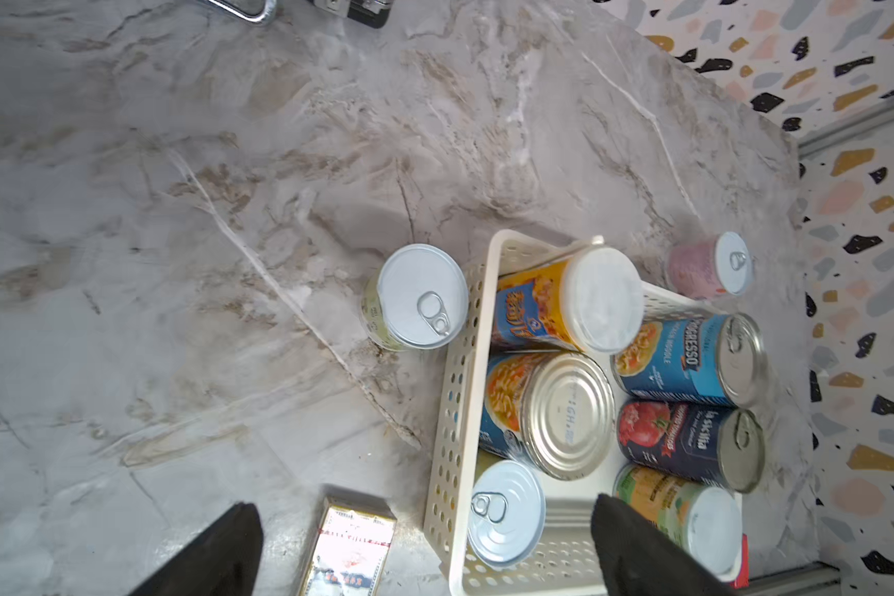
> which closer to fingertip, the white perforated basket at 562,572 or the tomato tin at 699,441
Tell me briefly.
Pretty sure it's the white perforated basket.
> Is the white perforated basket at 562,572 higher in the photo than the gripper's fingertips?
No.
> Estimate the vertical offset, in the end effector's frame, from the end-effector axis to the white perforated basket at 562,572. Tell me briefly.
Shift 21.5 cm down.
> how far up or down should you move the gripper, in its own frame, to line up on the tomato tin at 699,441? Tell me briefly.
Move 15.5 cm down.
